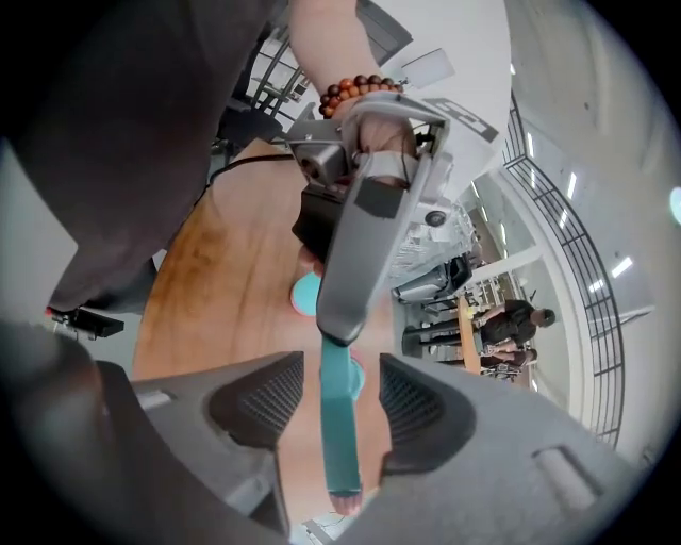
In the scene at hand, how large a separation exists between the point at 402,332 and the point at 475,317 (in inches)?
33.05

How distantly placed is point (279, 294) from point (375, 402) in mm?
368

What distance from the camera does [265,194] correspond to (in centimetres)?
34.3

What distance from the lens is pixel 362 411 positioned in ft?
1.052

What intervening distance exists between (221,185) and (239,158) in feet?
0.382

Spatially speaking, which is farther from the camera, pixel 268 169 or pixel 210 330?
pixel 268 169

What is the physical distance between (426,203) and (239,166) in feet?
1.402

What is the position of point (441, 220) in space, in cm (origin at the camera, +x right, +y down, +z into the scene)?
(9.2, -4.9, 13.3)

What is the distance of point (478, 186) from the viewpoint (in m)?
3.876

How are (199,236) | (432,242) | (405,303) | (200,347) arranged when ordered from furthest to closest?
(405,303) > (432,242) > (199,236) > (200,347)

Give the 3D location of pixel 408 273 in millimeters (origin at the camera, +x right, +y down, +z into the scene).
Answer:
(494, -2, 1153)

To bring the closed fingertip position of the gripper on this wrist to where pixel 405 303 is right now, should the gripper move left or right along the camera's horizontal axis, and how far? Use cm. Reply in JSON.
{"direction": "right", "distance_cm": 78.8}

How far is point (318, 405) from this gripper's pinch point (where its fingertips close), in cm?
26.8

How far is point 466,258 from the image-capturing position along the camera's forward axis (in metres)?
1.334

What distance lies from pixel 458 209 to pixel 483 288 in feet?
11.164

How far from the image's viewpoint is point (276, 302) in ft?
0.946

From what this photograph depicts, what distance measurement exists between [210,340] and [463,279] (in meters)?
1.793

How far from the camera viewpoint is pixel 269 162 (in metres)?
0.380

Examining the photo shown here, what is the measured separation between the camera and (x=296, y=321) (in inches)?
11.89

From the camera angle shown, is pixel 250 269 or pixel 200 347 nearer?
pixel 200 347

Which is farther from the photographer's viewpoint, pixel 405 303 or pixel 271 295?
pixel 405 303

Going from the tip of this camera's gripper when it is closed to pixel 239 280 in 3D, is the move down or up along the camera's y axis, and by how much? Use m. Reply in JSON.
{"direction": "up", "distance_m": 0.040}

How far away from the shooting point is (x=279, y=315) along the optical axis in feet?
0.935

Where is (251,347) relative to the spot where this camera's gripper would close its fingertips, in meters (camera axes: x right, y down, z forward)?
(-0.144, 0.071, 0.129)

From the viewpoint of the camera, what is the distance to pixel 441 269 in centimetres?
137.2

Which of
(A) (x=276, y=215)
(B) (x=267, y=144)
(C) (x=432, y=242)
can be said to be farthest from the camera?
(C) (x=432, y=242)

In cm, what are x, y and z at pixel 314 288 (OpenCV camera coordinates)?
(-5.8, 3.3, 33.4)
